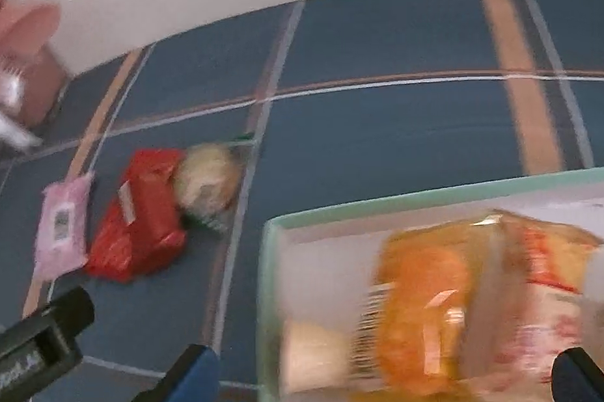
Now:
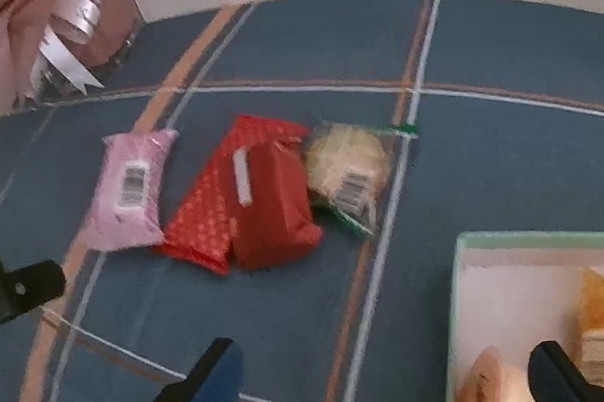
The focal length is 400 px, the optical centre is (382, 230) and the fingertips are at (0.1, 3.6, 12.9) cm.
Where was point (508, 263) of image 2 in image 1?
[326, 237]
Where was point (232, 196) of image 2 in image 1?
[124, 220]
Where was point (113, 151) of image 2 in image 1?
[46, 200]
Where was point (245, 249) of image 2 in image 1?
[137, 259]
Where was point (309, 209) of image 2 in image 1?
[178, 220]
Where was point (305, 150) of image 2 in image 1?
[176, 172]
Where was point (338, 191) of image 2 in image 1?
[194, 201]
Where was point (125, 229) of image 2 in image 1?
[60, 260]
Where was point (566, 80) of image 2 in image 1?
[413, 55]
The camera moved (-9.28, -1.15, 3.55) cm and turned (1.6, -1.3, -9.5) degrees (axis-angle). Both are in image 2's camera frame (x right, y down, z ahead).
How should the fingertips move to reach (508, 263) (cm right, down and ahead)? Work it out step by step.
Same point in image 1: (326, 237)
Lens distortion: small
With the camera's turn undone = (326, 237) rotated by (-1.6, 1.3, 9.5) degrees = (334, 240)
Shift in x = 334 - 508 = -174 px
Pixels from centre = 334 - 382 = -48 px
Depth = (focal length * move right - pixels from centre * move ahead) / shift = (400 * (-9.28) - (-48) * 3.55) / (-174) = (-3712 - (-170.4)) / (-174) = -3541.6 / (-174) = 20.4 cm
Right of the camera ~ 6.7 cm
Down from the camera ~ 1.7 cm
From the fingertips = (right, down, depth) - fingertips = (6.7, 1.7, 20.4) - (0.1, 3.6, 12.9) = (6.6, -1.9, 7.5) cm
Between the fingers? no
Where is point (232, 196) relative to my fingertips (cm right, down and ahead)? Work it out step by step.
Same point in image 1: (124, 220)
Lens distortion: too large to triangulate
Depth ~ 21.2 cm
Right of the camera ~ -8.4 cm
Down from the camera ~ -1.9 cm
From the fingertips = (right, down, depth) - fingertips = (-8.4, -1.9, 21.2) - (0.1, 3.6, 12.9) = (-8.5, -5.5, 8.3) cm
Between the fingers? no
